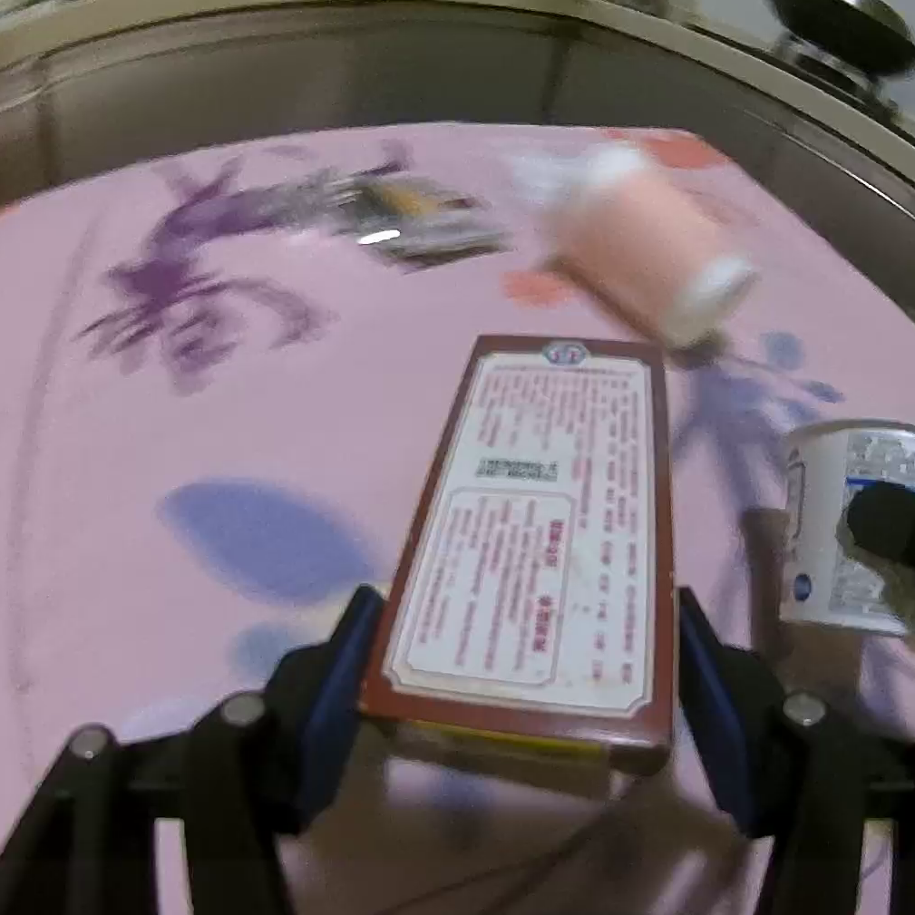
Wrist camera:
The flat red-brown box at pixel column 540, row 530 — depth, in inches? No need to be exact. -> 4 inches
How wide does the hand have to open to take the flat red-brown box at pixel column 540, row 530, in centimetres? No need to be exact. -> 5 centimetres
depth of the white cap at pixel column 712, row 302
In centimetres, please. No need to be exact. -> 21 centimetres
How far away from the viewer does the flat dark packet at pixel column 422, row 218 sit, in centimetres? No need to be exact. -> 23 centimetres
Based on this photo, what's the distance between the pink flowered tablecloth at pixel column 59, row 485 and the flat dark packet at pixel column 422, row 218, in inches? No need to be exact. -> 7 inches
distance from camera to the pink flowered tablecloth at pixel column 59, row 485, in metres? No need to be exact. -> 0.14 metres
